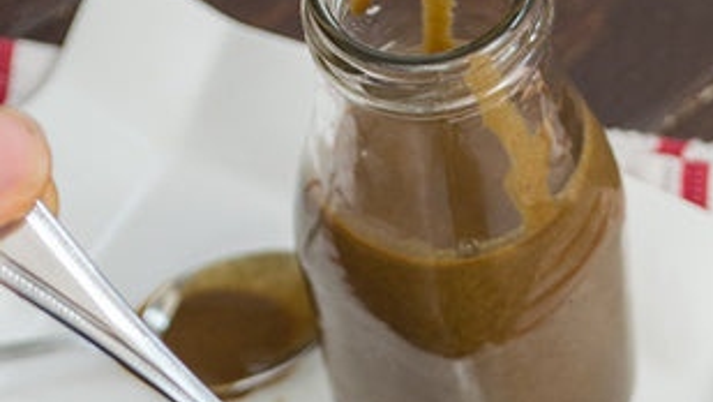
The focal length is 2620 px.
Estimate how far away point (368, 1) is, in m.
0.507
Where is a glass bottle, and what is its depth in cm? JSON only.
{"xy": [458, 211], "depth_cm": 49.6}
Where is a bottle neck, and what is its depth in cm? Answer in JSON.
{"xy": [428, 1], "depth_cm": 51.0}
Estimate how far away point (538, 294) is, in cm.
51.2
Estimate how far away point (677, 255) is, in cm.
59.3
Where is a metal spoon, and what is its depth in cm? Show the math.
Location: (236, 319)
Edge pixels: (151, 329), (314, 310)
Apparent size = √((314 − 151)² + (329 − 310)²) = 164 px
Physical size ≈ 3.7 cm
Depth = focal length × physical size / apparent size = 2620 × 3.7 / 164 = 59.1 cm
